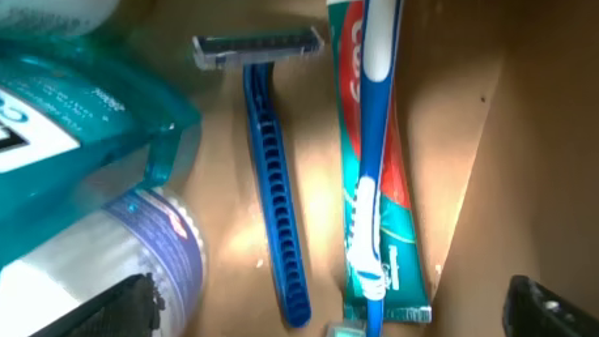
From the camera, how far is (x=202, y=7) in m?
0.153

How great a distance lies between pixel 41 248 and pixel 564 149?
0.425 ft

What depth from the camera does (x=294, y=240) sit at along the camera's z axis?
0.168 m

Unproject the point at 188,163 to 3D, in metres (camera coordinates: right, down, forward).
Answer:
(-0.041, -0.002, 0.165)

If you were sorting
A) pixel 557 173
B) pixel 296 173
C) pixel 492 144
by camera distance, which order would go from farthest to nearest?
pixel 296 173 > pixel 492 144 > pixel 557 173

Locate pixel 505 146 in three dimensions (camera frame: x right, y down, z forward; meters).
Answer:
(0.068, -0.007, 0.135)

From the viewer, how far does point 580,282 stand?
0.086m

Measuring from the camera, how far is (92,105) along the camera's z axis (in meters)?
0.105

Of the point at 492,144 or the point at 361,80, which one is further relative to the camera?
the point at 492,144

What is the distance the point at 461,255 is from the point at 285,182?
0.071 m

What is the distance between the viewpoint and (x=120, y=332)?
8.5 cm

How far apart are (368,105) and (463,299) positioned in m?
0.080

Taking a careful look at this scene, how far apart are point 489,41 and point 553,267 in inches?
3.41

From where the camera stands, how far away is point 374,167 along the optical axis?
12.6 cm

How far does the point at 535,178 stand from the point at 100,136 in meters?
0.112

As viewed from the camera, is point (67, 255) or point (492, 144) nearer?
point (67, 255)

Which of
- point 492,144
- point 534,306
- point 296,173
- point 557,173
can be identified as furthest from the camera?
point 296,173

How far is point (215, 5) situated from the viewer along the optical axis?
153 mm

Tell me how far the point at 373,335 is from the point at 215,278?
0.067 m

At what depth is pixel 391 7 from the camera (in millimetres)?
102

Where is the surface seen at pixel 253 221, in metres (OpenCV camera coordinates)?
(-0.018, 0.021, 0.173)

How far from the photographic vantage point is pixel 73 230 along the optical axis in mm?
115
